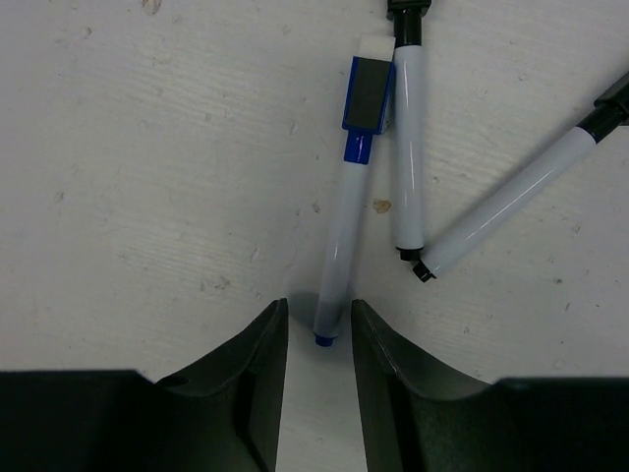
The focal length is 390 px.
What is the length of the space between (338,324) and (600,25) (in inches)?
5.23

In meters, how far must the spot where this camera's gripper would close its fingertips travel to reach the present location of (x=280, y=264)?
0.018

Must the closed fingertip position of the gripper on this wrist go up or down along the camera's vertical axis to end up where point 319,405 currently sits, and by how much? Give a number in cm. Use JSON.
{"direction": "down", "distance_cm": 5.3}

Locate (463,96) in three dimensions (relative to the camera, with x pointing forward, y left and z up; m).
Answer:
(0.130, -0.048, 0.049)

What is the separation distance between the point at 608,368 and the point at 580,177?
0.253ft

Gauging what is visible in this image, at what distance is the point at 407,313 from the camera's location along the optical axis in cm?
15.2

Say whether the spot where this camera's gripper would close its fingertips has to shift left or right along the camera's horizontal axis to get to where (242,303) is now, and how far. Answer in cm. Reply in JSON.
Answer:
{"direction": "left", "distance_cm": 3.1}

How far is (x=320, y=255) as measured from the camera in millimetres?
149

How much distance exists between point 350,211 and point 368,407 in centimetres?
6.8

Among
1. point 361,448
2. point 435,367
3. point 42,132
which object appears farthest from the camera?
point 361,448

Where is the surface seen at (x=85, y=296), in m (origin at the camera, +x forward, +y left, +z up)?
(0.164, 0.101, -0.023)

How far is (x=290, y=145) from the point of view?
13.9 cm

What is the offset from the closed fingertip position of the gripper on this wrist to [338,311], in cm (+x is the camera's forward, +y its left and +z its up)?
(0.0, -0.8, -0.9)

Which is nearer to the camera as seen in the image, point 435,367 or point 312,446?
point 435,367

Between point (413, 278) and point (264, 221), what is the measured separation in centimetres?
6.1

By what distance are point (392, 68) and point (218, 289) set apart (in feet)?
0.342

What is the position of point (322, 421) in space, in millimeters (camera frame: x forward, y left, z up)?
(168, 0, -78)

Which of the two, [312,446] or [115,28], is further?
[312,446]

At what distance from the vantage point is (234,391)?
6.4 centimetres

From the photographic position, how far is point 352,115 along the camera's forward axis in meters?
0.123

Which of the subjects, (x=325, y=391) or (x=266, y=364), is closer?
(x=266, y=364)

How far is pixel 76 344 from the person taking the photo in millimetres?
170

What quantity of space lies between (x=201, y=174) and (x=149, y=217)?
0.093 ft

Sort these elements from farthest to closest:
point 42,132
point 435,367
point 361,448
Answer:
point 361,448 > point 42,132 > point 435,367

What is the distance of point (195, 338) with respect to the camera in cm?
16.4

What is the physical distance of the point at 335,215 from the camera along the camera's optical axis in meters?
0.141

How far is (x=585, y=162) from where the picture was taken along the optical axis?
0.131 m
